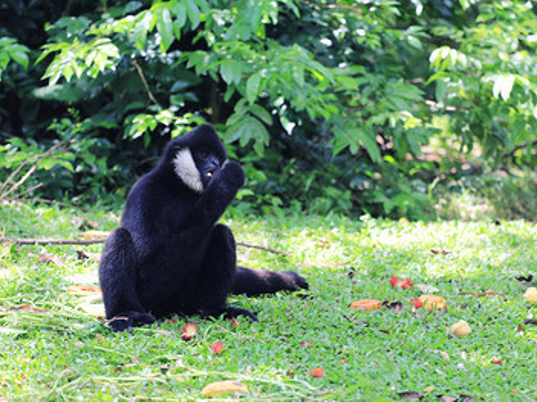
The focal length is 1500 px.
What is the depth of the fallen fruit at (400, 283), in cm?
1129.7
